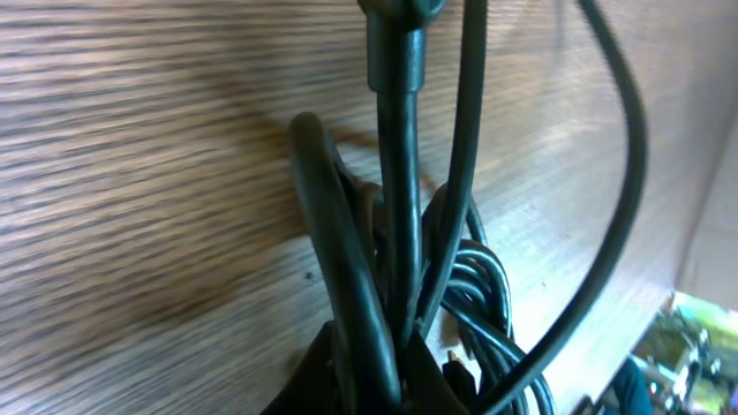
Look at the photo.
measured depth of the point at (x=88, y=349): 79 millimeters
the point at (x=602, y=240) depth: 289 millimeters
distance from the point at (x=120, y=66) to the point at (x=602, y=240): 321 millimeters
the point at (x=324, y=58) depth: 95 millimeters
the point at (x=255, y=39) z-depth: 83 millimeters
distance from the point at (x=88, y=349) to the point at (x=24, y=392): 12 millimeters
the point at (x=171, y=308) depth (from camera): 88 millimeters
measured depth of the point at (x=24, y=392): 74 millimeters
